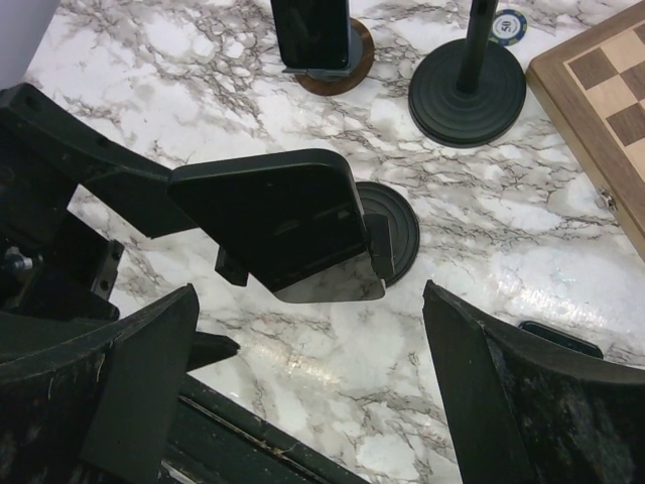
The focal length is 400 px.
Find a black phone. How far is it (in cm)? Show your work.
Position in the image: (312, 27)
Edges: (277, 34), (350, 34)
Span in the image = 350 - 277 = 73 px
Physical span ≈ 7.0 cm
Distance = focal length * physical span / span in the image = 400 * 7.0 / 73 = 38.4 cm
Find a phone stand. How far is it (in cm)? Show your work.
Position in the image: (467, 96)
Edges: (438, 48), (517, 115)
Span in the image = sqrt((517 - 438)^2 + (115 - 48)^2) = 104 px
Physical span ≈ 10.5 cm
Distance = focal length * physical span / span in the image = 400 * 10.5 / 104 = 40.4 cm
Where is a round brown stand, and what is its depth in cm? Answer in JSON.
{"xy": [324, 88], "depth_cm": 43.3}
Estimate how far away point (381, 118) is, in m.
0.419
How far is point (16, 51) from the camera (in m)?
0.560
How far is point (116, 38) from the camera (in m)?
0.515
